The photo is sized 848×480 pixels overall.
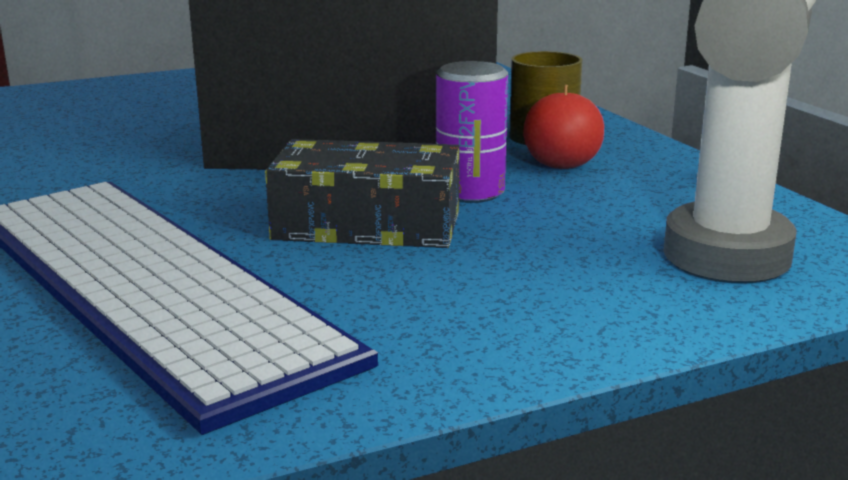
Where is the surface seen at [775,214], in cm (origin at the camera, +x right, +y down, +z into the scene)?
(28.8, -2.1, 84.6)

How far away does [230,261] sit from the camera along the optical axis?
814mm

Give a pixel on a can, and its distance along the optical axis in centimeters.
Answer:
[474, 125], 93.8 centimeters

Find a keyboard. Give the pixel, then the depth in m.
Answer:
[177,306], 0.734 m

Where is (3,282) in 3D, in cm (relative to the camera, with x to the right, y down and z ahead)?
(-33.2, 3.4, 81.3)

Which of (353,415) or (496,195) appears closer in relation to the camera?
(353,415)

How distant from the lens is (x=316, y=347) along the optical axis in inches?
26.68

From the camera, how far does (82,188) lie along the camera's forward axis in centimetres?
96.4

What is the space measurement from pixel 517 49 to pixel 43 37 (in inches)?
80.92

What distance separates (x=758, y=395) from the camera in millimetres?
2423

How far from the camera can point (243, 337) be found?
2.268 feet

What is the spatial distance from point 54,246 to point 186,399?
0.913ft

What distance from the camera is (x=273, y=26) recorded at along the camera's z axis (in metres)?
1.005

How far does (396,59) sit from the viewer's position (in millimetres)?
1010

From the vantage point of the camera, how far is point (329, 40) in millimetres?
1007

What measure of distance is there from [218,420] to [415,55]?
1.640ft

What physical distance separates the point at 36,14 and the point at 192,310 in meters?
4.081

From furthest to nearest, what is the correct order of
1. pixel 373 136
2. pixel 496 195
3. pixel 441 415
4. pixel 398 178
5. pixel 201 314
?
pixel 373 136
pixel 496 195
pixel 398 178
pixel 201 314
pixel 441 415

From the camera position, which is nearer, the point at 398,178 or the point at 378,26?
the point at 398,178
